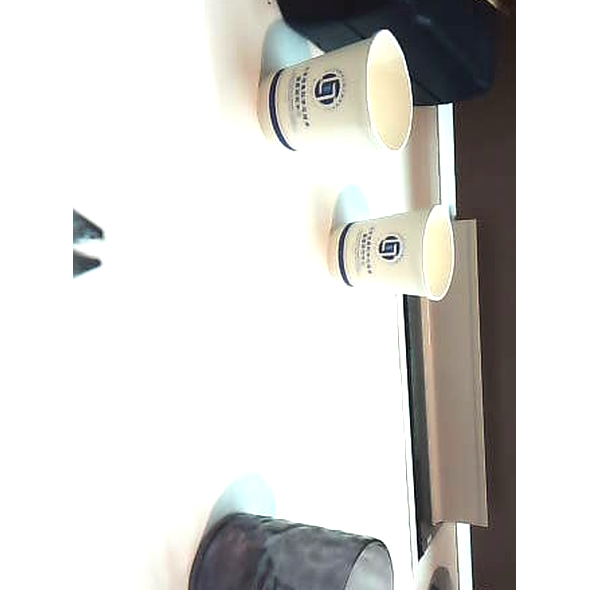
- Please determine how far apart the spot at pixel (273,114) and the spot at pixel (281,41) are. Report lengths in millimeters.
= 68
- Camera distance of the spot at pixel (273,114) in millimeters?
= 409
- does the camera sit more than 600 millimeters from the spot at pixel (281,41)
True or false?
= False.
